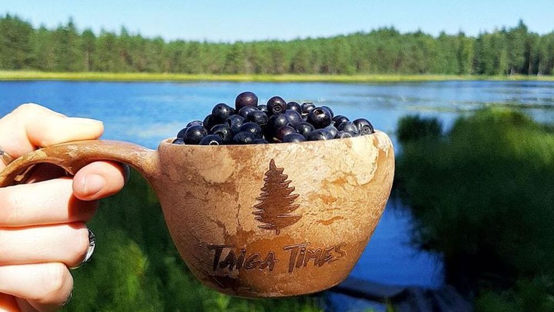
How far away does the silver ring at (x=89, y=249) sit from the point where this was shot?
35.1 centimeters.
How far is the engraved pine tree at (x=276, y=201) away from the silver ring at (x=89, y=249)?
9.4 centimeters.
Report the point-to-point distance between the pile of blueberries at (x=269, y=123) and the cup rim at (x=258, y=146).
1.8 centimeters.
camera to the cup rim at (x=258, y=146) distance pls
29.8 centimeters.
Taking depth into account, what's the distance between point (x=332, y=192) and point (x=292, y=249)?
2.5 centimeters.
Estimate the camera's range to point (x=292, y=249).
30.8 centimeters.
